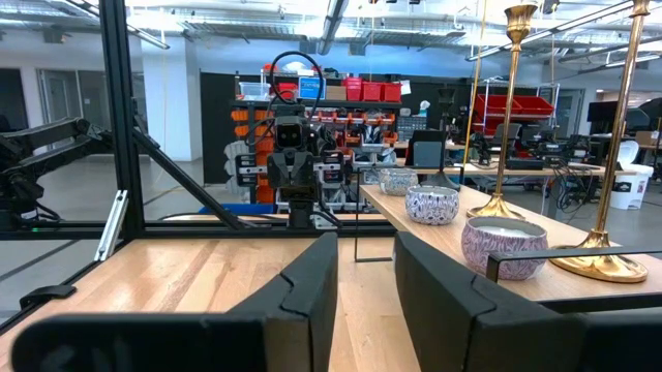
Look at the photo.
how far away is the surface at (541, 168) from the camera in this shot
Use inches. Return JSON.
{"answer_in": 98.1}
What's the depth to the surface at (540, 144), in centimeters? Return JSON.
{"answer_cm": 285.9}
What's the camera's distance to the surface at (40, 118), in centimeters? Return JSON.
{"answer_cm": 458.7}
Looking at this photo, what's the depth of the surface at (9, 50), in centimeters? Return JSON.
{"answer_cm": 449.6}
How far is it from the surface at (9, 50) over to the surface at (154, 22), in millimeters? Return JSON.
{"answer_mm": 1960}
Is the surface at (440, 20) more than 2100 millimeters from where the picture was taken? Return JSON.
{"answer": true}
